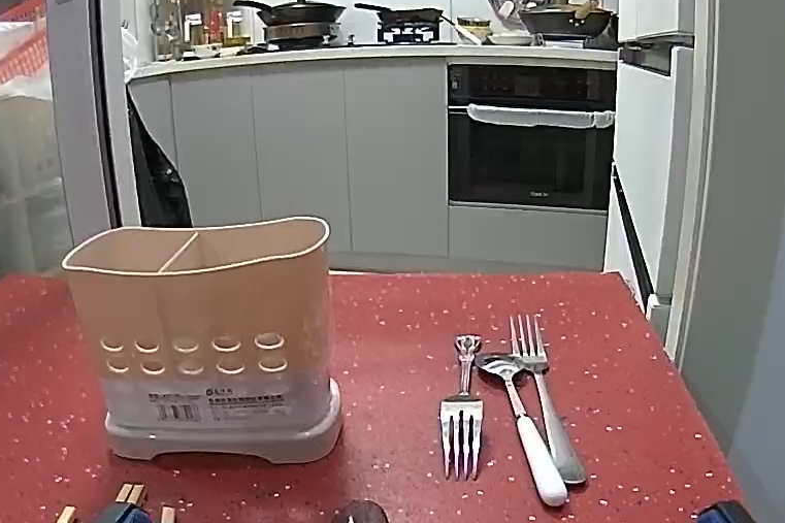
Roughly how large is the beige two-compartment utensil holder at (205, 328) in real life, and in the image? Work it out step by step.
Real span ≈ 13.5 cm
Opposite edges: (195, 228), (208, 450)
Apparent span = √((208 - 195)² + (450 - 228)²) = 222 px
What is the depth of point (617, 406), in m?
0.414
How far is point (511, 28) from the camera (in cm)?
215.9
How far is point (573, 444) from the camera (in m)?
0.380
